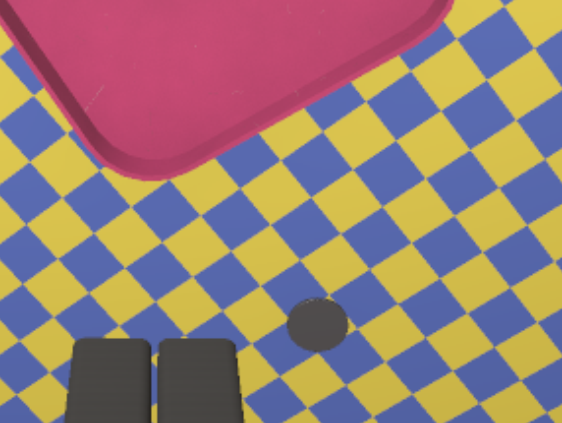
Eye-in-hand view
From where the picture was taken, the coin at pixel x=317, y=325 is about 437 mm away.
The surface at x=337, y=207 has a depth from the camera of 416 mm.
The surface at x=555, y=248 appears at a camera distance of 426 mm.
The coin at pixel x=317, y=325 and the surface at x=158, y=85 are 125 mm apart.
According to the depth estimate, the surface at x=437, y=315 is 438 mm from the camera.
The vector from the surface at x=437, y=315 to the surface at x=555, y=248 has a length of 54 mm.
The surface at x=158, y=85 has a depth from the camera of 388 mm.
